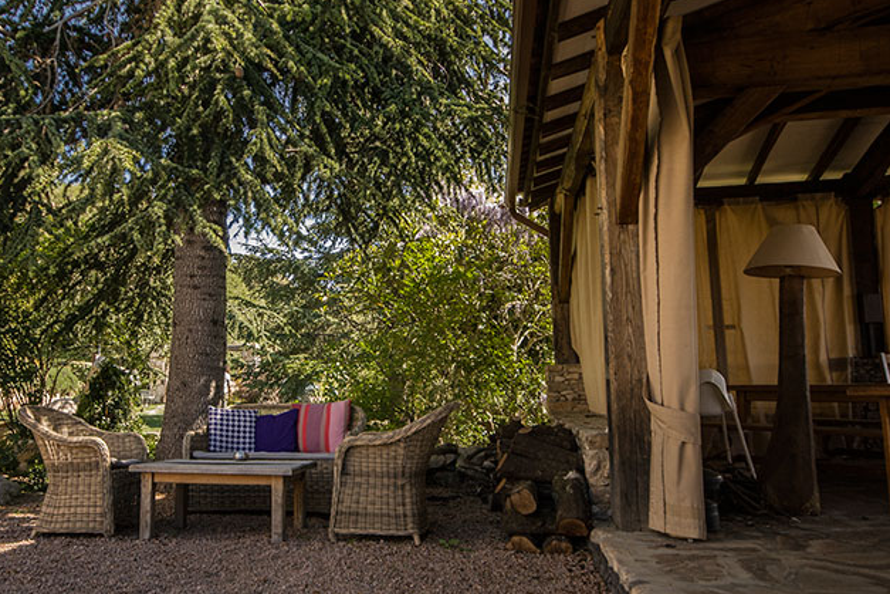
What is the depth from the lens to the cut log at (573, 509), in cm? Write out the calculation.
Edges: (571, 470), (575, 538)
Physical span across the line of sight ~ 35.5 cm
Apparent span = sqrt((575 - 571)**2 + (538 - 470)**2) = 68 px
Focal length ~ 740 px
Distance from the camera = focal length * physical span / apparent span = 740 * 35.5 / 68 = 386.3 cm
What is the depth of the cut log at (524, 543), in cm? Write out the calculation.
Edges: (506, 543), (539, 549)
Physical span across the line of sight ~ 18.0 cm
Apparent span = sqrt((539 - 506)**2 + (549 - 543)**2) = 34 px
Distance from the camera = focal length * physical span / apparent span = 740 * 18.0 / 34 = 391.8 cm
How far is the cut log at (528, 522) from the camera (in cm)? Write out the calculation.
Edges: (501, 522), (555, 522)
Physical span across the line of sight ~ 29.3 cm
Apparent span = 555 - 501 = 54 px
Distance from the camera = focal length * physical span / apparent span = 740 * 29.3 / 54 = 401.5 cm
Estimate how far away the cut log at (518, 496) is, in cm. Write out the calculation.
Edges: (522, 480), (522, 515)
Physical span across the line of sight ~ 19.5 cm
Apparent span = 515 - 480 = 35 px
Distance from the camera = focal length * physical span / apparent span = 740 * 19.5 / 35 = 412.3 cm
